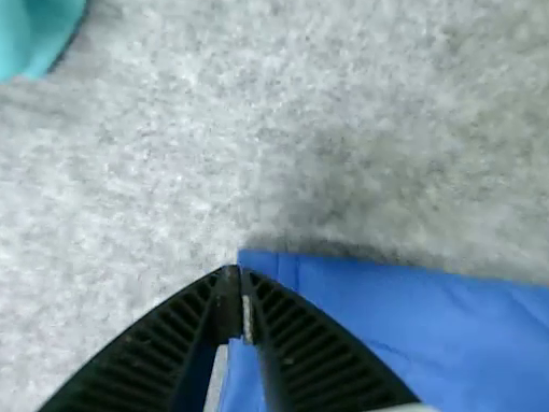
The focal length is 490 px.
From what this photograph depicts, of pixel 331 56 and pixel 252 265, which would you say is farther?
pixel 252 265

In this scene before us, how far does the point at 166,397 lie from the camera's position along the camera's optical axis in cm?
8.6

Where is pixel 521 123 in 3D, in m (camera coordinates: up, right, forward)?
(0.022, 0.065, 0.132)

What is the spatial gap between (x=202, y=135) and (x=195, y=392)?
0.213ft

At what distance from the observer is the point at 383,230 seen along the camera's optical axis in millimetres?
146

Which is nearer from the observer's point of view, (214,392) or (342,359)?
(342,359)

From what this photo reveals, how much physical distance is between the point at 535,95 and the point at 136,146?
0.106m

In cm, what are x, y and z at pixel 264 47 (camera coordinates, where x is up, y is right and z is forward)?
(3.9, -0.3, 12.1)

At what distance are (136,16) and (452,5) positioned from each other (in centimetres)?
7.6

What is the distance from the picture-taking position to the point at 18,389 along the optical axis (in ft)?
0.557

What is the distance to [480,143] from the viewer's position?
0.134 metres

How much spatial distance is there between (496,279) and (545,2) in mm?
79

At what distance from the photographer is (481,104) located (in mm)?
129

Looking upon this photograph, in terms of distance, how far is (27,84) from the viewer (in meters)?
0.123

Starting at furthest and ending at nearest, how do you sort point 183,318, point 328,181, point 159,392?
point 328,181 > point 183,318 > point 159,392

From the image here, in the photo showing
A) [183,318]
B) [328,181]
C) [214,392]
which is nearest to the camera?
[183,318]

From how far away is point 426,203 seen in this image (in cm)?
14.2

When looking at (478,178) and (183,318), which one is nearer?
(183,318)

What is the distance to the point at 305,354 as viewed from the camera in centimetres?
9.7

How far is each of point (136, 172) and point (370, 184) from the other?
6.6 cm

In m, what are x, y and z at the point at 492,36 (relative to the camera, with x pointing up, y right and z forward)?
(0.042, 0.053, 0.121)

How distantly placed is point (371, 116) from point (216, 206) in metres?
0.050

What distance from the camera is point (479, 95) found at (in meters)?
0.128
